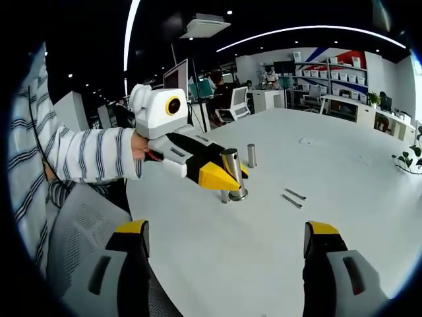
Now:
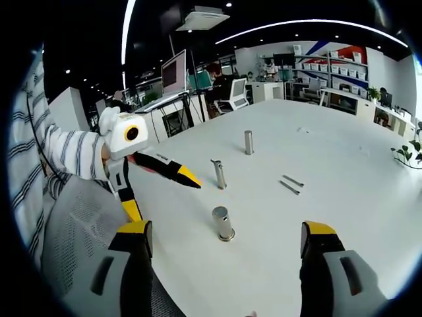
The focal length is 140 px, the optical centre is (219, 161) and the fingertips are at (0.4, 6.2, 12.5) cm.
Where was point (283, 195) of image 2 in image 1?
[286, 209]
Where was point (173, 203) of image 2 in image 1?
[176, 215]
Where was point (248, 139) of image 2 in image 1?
[251, 152]
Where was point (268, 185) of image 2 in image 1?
[271, 199]
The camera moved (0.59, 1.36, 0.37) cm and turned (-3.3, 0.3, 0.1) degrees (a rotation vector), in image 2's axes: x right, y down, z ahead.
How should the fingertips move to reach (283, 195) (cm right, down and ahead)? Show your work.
Same point in image 1: (286, 209)
Lens distortion: too large to triangulate
Estimated depth ≈ 24.0 cm
Right of the camera ≈ 12.1 cm
Down from the camera ≈ 6.4 cm
Offset = (right, down, depth) - fingertips = (12.1, 6.4, 24.0) - (0.4, 6.2, 12.5) = (11.7, 0.2, 11.5) cm
Between the fingers? no
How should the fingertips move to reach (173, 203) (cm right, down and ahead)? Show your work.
Same point in image 1: (176, 215)
Lens distortion: small
With the camera's turn undone = (176, 215) rotated by (3.3, -0.3, -0.1) degrees = (176, 206)
Disparity in x = 176 - 173 = 3 px, too small to triangulate
Estimated depth ≈ 27.1 cm
Right of the camera ≈ -9.5 cm
Down from the camera ≈ 8.7 cm
Offset = (right, down, depth) - fingertips = (-9.5, 8.7, 27.1) - (0.4, 6.2, 12.5) = (-9.9, 2.5, 14.6) cm
Between the fingers? no
